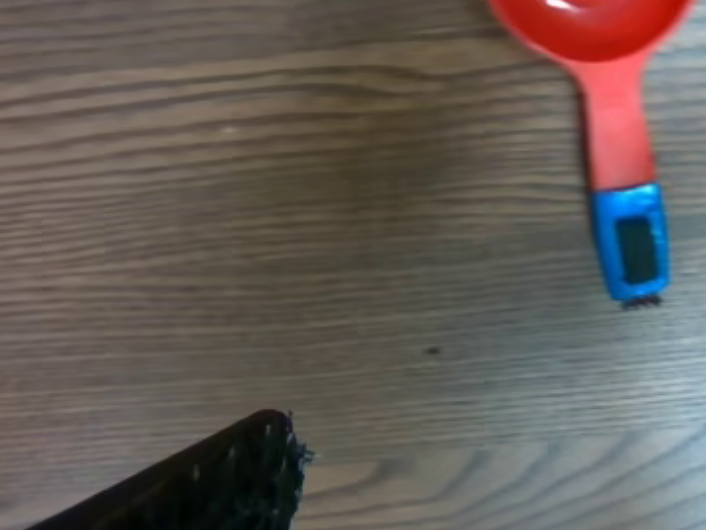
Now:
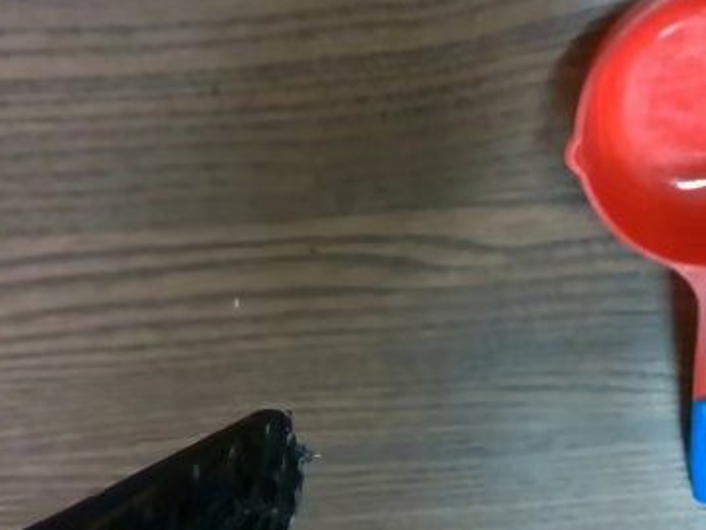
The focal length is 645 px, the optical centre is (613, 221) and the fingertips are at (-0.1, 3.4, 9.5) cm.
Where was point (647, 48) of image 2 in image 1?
out of view
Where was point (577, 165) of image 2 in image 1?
out of view
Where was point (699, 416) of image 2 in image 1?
[602, 205]
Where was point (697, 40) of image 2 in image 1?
out of view
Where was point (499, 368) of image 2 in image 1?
[444, 183]
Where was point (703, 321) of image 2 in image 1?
[593, 114]
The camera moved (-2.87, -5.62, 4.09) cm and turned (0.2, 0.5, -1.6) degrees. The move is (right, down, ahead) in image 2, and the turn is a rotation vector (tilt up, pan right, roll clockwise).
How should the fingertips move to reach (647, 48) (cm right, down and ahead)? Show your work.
In image 1: out of view, so can't triangulate
Depth ~ 14.6 cm
Right of the camera = (x - centre x) * depth / focal length = (647 - 613) * 14.6 / 645 = 0.8 cm
Down from the camera = (y - centre y) * depth / focal length = (48 - 221) * 14.6 / 645 = -3.9 cm
From the fingertips = (right, down, depth) - fingertips = (0.8, -3.9, 14.6) - (-0.1, 3.4, 9.5) = (0.9, -7.3, 5.1) cm
If I closed now, would that point be between the fingertips? no
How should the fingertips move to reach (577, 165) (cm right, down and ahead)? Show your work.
In image 1: out of view, so can't triangulate
Depth ~ 13.5 cm
Right of the camera = (x - centre x) * depth / focal length = (577 - 613) * 13.5 / 645 = -0.8 cm
Down from the camera = (y - centre y) * depth / focal length = (165 - 221) * 13.5 / 645 = -1.2 cm
From the fingertips = (right, down, depth) - fingertips = (-0.8, -1.2, 13.5) - (-0.1, 3.4, 9.5) = (-0.7, -4.6, 4.0) cm
If I closed now, would that point be between the fingertips? no
